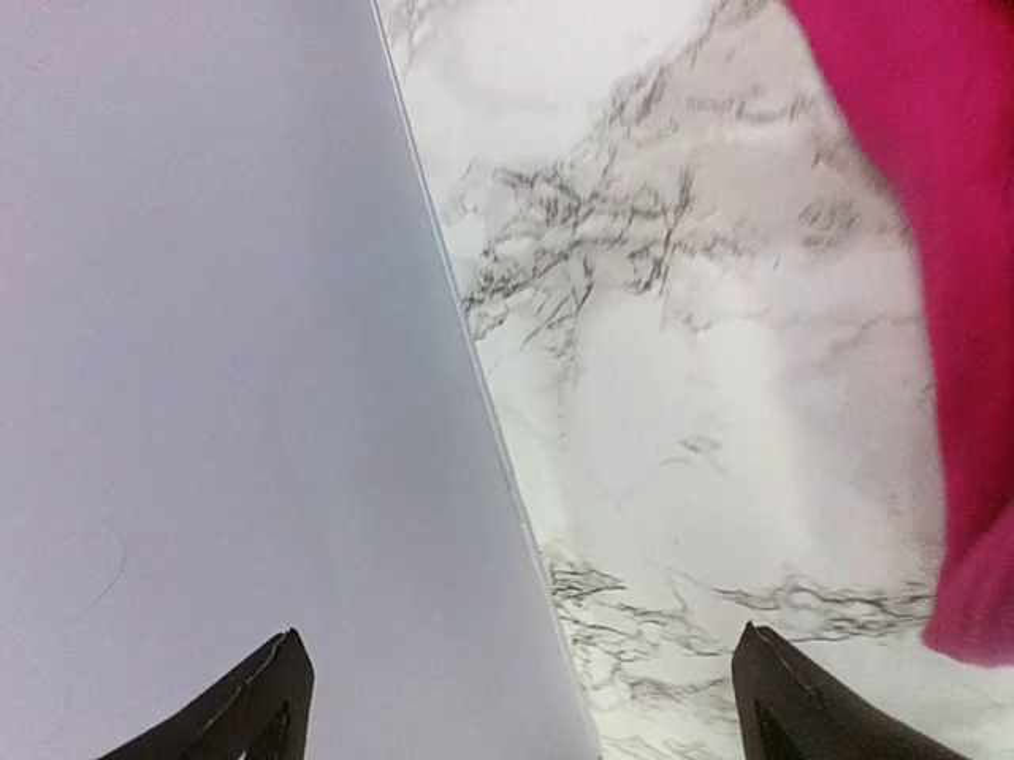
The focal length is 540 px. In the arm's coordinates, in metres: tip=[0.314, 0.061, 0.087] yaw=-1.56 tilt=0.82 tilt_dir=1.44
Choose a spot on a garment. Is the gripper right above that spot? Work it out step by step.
Garment: at (916, 70)
Where the gripper would land: (724, 508)
Gap right in the picture ~ 0.042 m
Gap up in the picture ~ 0.117 m
Picture right, in the arm's axes = (cos(yaw), sin(yaw)) = (cos(-1.56), sin(-1.56)) = (0.011, -1.000)
Picture up, in the arm's axes = (-sin(yaw), cos(yaw)) = (1.000, 0.011)
Move = gap right * picture right + gap up * picture up = 0.042 * (0.011, -1.000) + 0.117 * (1.000, 0.011) = (0.117, -0.041) m
Goal = tip + move = (0.314, 0.061) + (0.117, -0.041) = (0.431, 0.020) m
Length of the move = sqrt(0.117**2 + (-0.041)**2) = 0.124 m
Lined up (within 0.02 m)? 0.124 >= 0.02, so no
